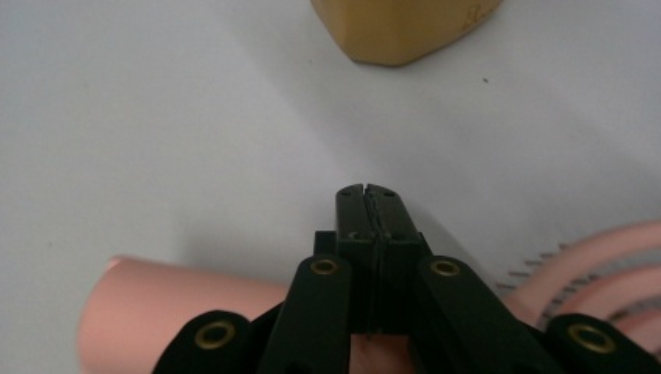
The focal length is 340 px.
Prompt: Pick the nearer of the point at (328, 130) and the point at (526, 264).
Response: point at (526, 264)

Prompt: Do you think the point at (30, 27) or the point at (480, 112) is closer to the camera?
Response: point at (480, 112)

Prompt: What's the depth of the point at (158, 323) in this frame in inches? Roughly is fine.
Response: 3

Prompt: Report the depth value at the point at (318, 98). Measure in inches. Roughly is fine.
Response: 5

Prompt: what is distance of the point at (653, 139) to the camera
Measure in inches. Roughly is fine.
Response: 5

